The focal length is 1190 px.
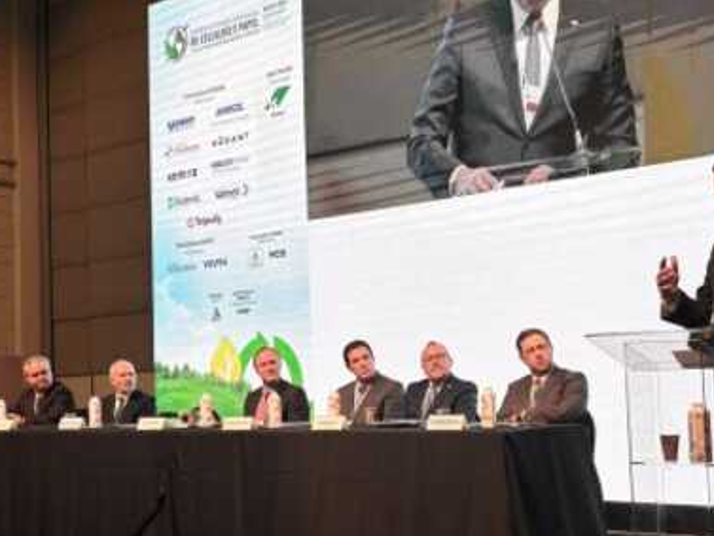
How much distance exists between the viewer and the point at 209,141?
7739 millimetres

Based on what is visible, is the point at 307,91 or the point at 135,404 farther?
the point at 307,91

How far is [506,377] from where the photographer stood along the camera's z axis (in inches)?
235

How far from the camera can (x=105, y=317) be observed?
8.60 metres

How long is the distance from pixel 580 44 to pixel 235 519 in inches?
116

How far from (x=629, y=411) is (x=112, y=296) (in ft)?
20.5

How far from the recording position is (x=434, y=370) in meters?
5.46

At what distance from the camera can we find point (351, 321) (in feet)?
22.1

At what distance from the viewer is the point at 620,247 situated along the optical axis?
18.0 feet

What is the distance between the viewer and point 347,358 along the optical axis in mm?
5881

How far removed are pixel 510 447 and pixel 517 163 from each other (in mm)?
2765

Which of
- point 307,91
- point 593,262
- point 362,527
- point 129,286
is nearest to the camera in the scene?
point 362,527

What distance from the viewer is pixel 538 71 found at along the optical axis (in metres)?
5.95

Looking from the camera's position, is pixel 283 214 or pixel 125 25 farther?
pixel 125 25

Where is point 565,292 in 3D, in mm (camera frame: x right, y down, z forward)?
(1004, 118, 5704)

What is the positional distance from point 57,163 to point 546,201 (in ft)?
15.2

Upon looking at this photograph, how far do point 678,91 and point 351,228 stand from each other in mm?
2141

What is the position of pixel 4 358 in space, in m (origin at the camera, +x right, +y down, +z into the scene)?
(-2.42, 0.62, 8.23)

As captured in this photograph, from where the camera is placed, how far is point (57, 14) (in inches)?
362

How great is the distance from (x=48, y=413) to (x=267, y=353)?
1.14 m

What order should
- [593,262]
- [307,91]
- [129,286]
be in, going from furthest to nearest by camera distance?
[129,286]
[307,91]
[593,262]

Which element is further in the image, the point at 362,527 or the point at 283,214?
the point at 283,214

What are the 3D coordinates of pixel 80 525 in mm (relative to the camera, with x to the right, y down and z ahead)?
(-1113, 1037, 4829)
